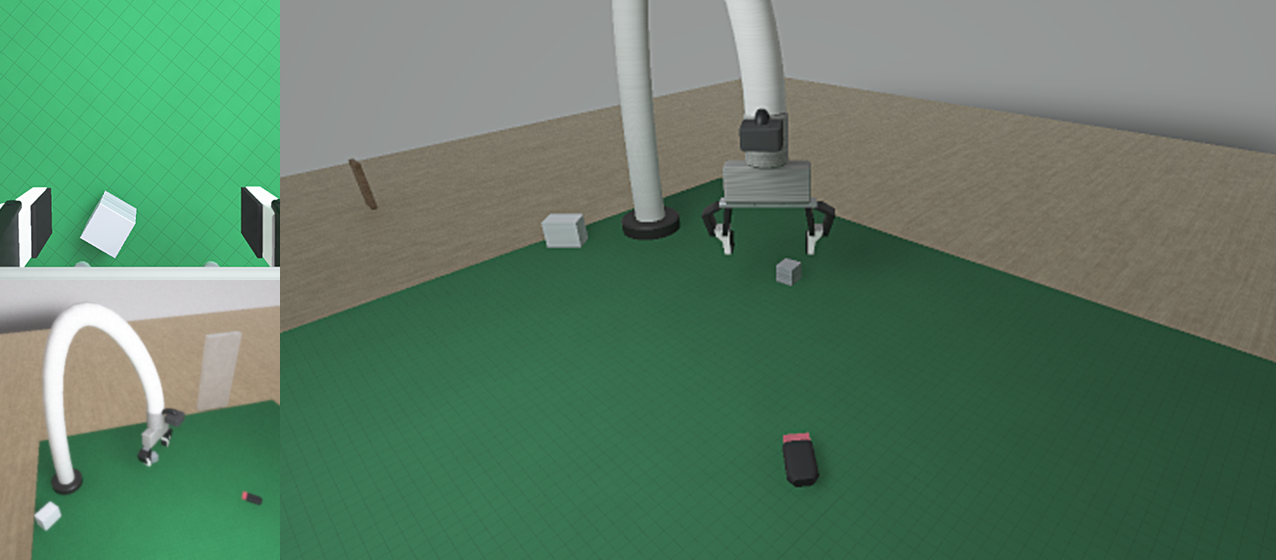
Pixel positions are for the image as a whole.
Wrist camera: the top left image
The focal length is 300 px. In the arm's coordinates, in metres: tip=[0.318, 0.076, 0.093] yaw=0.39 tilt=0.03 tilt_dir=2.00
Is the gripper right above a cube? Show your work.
Cube: at (109, 224)
Spot straight below the gripper: (145, 177)
Offset right in the image ~ -0.021 m
Offset up in the image ~ -0.022 m
Image right, in the arm's axes = (cos(yaw), sin(yaw)) = (cos(0.39), sin(0.39)) = (0.925, 0.380)
Image up, in the arm's axes = (-sin(yaw), cos(yaw)) = (-0.380, 0.925)
Move = offset right * image right + offset up * image up = -0.021 * (0.925, 0.380) + (-0.022) * (-0.380, 0.925) = (-0.011, -0.028) m
Goal = tip + move = (0.318, 0.076) + (-0.011, -0.028) = (0.307, 0.048) m
Distance to move = sqrt((-0.011)**2 + (-0.028)**2) = 0.030 m
Lined up (within 0.02 m)? 0.030 >= 0.02, so no
